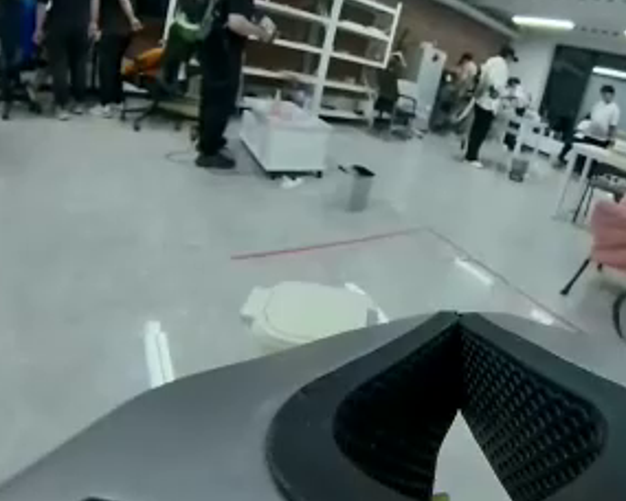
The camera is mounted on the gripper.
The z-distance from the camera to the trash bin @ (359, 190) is 212.0cm.
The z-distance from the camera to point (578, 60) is 367.4cm.
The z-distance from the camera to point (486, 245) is 198.0cm.
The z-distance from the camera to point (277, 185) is 242.2cm.
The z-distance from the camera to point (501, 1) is 375.0cm.
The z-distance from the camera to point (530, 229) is 223.3cm.
